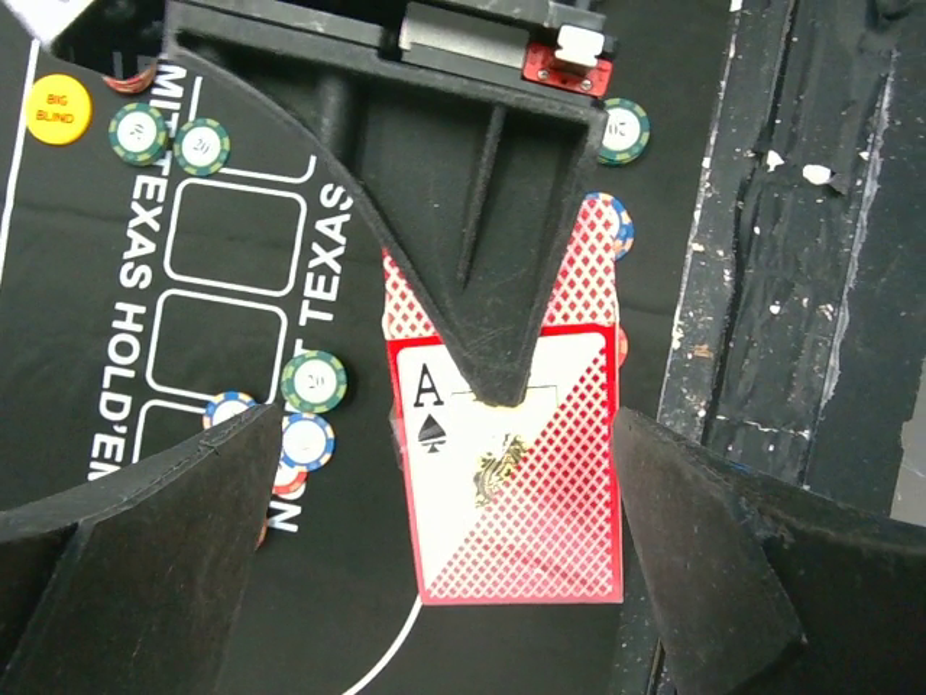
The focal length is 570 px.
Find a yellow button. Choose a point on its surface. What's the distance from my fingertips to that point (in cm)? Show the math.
Where the fingertips would meet: at (445, 421), depth ≈ 14.9 cm
Yellow button: at (60, 107), depth ≈ 39.7 cm
Ahead = object depth - fingertip depth = 39.7 - 14.9 = 24.8 cm
Right of the fingertips ≈ -27.7 cm
Down from the fingertips ≈ -19.1 cm
Total distance = sqrt(ahead^2 + right^2 + down^2) = sqrt(24.8^2 + (-27.7)^2 + (-19.1)^2) = 41.8 cm
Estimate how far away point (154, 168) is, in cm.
39.6
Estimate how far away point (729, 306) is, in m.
0.37
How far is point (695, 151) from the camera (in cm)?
36.8
